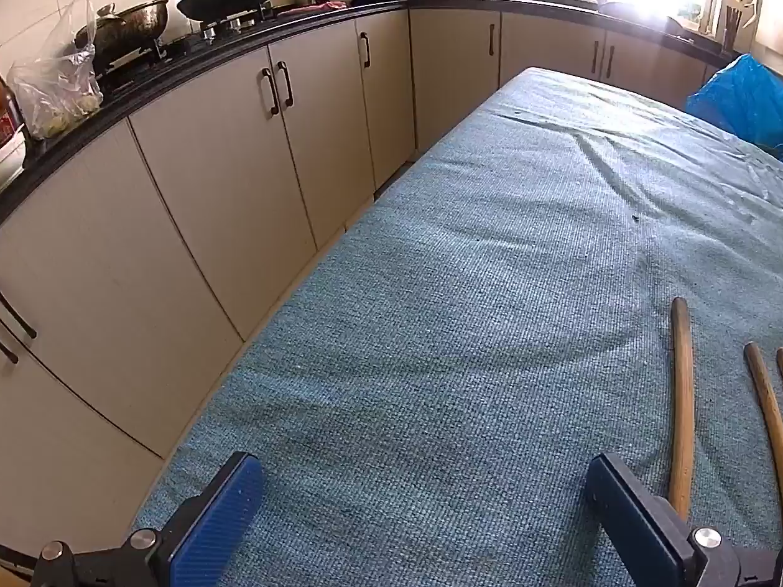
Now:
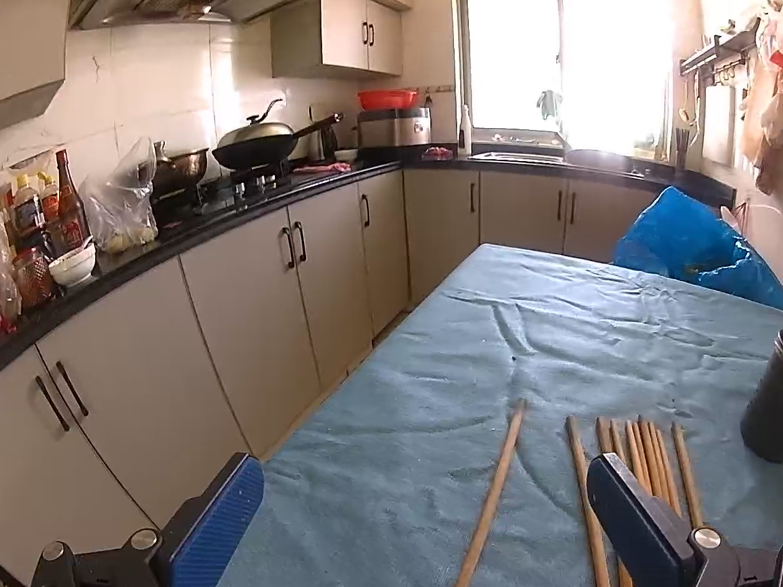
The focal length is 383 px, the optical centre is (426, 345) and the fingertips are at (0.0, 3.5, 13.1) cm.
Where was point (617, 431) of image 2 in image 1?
out of view
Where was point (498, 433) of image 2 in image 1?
[654, 372]
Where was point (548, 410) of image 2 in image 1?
[714, 324]
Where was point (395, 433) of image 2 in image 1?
[452, 375]
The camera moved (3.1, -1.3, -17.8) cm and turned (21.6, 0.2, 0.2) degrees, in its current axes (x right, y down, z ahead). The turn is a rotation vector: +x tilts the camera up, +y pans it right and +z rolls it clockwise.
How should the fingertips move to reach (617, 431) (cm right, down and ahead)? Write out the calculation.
Match in image 1: out of view, so can't triangulate
Estimated depth ≈ 28.4 cm
Right of the camera ≈ 15.9 cm
Down from the camera ≈ 7.2 cm
Offset = (right, down, depth) - fingertips = (15.9, 7.2, 28.4) - (0.0, 3.5, 13.1) = (15.9, 3.7, 15.3) cm
Between the fingers? no
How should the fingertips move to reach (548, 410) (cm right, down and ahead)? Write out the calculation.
Match in image 1: (714, 324)
Lens distortion: too large to triangulate
Estimated depth ≈ 31.6 cm
Right of the camera ≈ 10.5 cm
Down from the camera ≈ 5.6 cm
Offset = (right, down, depth) - fingertips = (10.5, 5.6, 31.6) - (0.0, 3.5, 13.1) = (10.5, 2.1, 18.5) cm
Between the fingers? no
